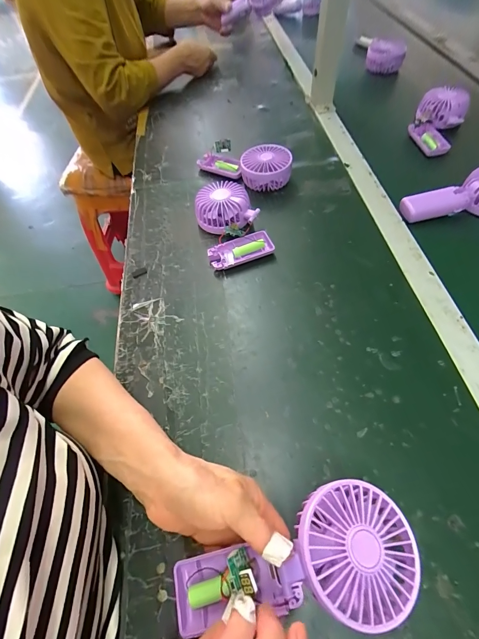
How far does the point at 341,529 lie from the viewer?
0.223 m

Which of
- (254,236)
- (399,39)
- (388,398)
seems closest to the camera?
(388,398)

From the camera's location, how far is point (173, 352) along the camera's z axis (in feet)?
1.261

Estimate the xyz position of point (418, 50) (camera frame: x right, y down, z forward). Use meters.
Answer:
(0.449, -0.675, 0.767)

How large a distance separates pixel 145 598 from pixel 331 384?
10.26 inches

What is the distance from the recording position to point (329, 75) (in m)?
0.624

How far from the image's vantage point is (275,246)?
0.459 meters

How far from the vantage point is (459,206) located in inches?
18.91

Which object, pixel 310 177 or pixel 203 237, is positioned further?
pixel 310 177

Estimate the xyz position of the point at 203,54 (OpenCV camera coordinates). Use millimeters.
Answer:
(-92, -674, 776)

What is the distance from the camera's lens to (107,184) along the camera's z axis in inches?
38.66

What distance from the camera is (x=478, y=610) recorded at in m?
0.243

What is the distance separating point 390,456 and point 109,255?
1.190 metres

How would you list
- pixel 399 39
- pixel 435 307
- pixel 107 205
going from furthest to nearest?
pixel 107 205, pixel 399 39, pixel 435 307

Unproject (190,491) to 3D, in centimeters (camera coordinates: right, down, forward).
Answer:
(-3.4, 12.0, 21.3)

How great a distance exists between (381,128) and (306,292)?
783mm

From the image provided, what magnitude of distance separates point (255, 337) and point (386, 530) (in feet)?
0.742

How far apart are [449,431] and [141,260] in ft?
1.487

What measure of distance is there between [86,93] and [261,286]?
2.361 ft

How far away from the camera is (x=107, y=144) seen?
34.34 inches

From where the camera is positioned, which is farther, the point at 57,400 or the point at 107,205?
the point at 107,205

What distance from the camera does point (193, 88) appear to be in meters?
0.767

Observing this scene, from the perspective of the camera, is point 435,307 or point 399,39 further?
point 399,39
